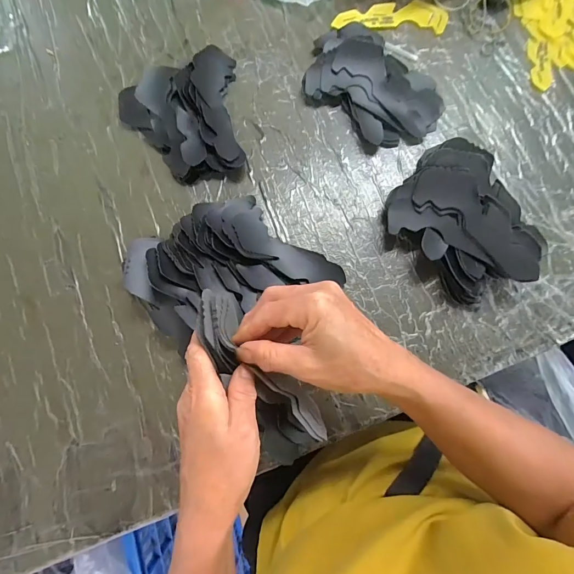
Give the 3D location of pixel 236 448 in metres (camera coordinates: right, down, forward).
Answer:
(-0.034, 0.107, 0.232)

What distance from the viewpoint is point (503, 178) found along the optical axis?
41.4 centimetres

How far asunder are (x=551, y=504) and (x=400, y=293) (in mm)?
215

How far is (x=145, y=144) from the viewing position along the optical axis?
0.438m

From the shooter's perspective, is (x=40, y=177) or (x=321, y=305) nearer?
(x=321, y=305)

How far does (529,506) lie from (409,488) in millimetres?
95

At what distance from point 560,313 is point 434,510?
0.250 meters

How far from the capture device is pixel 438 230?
375 mm

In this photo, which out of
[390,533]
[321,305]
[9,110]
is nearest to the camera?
[321,305]

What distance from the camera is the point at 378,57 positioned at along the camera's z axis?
0.420m

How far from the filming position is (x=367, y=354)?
0.790 ft

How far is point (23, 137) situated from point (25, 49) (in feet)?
0.429

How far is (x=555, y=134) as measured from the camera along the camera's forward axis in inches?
16.48

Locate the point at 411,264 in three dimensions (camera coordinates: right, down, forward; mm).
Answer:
(142, -25, 399)

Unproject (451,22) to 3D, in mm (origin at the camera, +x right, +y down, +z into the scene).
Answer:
(213, -341, 452)

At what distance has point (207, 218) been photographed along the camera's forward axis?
39.5cm

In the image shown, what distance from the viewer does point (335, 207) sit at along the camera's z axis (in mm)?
417

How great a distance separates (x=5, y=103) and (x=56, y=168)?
0.123 meters

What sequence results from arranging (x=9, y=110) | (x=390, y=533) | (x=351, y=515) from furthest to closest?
(x=9, y=110) > (x=351, y=515) > (x=390, y=533)

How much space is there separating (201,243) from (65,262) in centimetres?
17.0

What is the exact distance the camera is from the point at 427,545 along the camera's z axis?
0.776 feet

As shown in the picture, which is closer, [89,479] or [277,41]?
[89,479]

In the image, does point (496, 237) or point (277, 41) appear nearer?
point (496, 237)
